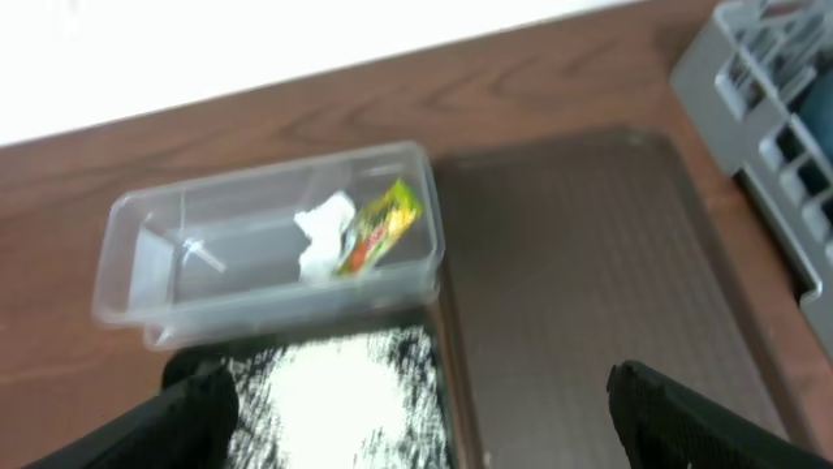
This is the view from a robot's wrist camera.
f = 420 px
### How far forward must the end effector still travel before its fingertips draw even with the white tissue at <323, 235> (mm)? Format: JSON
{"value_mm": 348}

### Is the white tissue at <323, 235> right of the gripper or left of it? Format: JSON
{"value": "left"}

